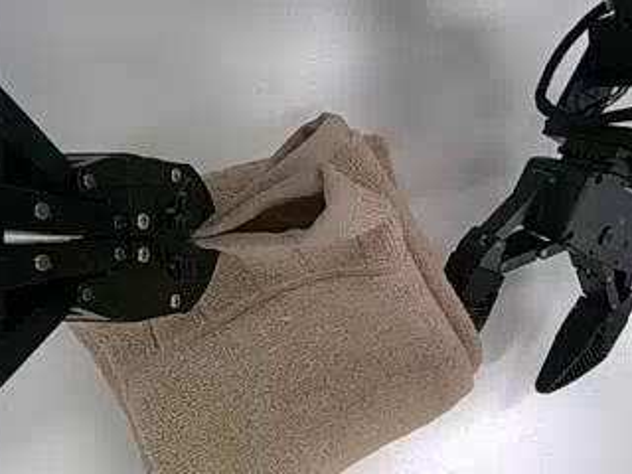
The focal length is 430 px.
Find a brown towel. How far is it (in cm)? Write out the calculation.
Position in the image: (318, 358)
Edges: (122, 402), (427, 244)
Span in pixels = sqrt((427 - 122)**2 + (402 - 244)**2) = 343 px
Real span ~ 18.3 cm
Distance = focal length * real span / span in pixels = 430 * 18.3 / 343 = 22.9 cm
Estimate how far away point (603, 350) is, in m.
0.31
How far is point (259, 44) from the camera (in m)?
0.27
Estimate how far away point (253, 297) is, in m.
0.24
